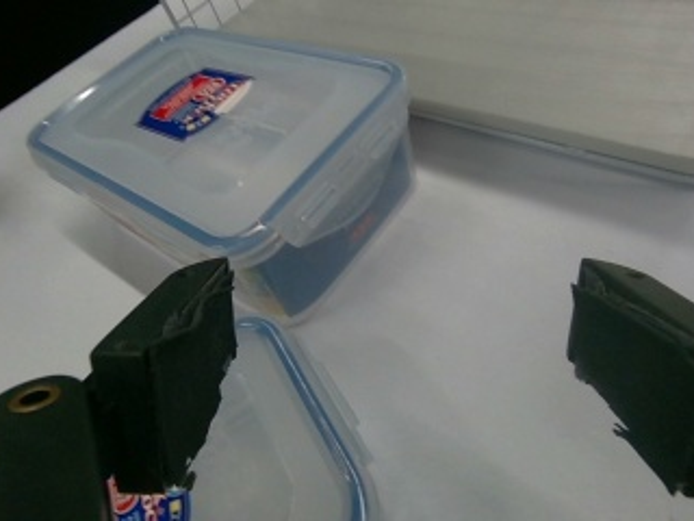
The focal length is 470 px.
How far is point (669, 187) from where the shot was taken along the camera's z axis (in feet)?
0.70

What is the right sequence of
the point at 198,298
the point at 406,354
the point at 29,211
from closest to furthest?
1. the point at 198,298
2. the point at 406,354
3. the point at 29,211

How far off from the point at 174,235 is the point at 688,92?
0.25 m

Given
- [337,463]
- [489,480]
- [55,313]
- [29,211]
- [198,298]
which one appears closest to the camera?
[198,298]

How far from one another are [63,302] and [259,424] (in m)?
0.20

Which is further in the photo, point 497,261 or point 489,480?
point 497,261

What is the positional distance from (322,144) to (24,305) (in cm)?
22.0

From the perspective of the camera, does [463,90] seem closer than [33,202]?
Yes

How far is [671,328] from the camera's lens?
0.222 feet

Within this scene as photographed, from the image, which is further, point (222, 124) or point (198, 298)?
point (222, 124)

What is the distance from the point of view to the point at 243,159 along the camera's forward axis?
0.646 ft

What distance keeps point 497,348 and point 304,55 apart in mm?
169

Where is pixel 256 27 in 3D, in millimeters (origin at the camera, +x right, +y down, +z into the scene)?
(-78, -202, 409)

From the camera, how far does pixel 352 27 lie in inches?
14.18

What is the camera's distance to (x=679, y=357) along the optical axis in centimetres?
6.5

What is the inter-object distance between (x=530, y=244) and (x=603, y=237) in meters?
0.03

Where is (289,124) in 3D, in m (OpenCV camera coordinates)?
(-0.025, -0.058, 0.204)

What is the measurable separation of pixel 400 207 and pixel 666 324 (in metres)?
0.19

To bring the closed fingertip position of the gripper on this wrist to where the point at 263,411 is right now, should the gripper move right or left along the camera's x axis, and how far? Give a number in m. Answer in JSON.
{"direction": "left", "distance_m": 0.038}

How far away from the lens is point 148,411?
0.07m

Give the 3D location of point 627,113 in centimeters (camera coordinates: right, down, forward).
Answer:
(14.0, -7.3, 22.9)

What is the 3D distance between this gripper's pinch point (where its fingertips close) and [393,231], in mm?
135

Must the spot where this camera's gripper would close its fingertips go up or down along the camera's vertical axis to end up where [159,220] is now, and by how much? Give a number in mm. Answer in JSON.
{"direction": "up", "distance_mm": 22}

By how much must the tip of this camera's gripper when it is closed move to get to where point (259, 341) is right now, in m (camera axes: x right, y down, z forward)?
(-0.042, 0.022, 0.051)

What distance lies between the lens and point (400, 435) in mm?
181

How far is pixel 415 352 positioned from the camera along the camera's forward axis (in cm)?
20.0

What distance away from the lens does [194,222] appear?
7.17 inches
